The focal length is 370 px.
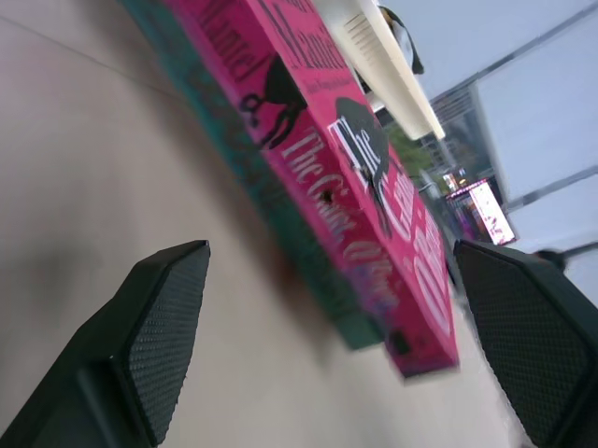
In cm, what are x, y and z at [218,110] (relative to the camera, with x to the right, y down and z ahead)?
(-3.8, -5.3, 17.1)

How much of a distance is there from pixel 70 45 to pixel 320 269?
0.15 metres

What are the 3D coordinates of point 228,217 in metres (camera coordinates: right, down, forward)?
(-0.036, -0.004, 0.191)

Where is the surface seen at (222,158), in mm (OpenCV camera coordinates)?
(-44, -38, 211)

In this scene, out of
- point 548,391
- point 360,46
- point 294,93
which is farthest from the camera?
point 360,46

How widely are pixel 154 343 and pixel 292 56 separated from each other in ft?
0.46

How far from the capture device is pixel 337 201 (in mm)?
166

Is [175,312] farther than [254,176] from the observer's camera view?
No

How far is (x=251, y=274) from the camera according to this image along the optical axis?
18.7 centimetres

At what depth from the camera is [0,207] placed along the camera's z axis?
0.335ft

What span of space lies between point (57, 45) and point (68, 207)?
7.8 cm

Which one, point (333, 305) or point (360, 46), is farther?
point (360, 46)

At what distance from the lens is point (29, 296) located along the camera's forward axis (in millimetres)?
98

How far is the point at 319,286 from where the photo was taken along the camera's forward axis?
0.19 meters

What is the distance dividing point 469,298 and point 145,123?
154mm

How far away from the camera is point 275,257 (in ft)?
0.69

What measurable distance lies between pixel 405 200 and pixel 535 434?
7.30 inches

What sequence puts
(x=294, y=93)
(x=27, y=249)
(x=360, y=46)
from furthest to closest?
1. (x=360, y=46)
2. (x=294, y=93)
3. (x=27, y=249)

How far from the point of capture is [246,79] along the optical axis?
0.524ft

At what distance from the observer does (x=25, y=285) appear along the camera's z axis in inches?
3.88

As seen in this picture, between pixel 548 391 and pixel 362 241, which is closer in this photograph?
pixel 548 391

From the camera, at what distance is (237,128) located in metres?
0.17

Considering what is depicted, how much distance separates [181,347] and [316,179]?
103mm
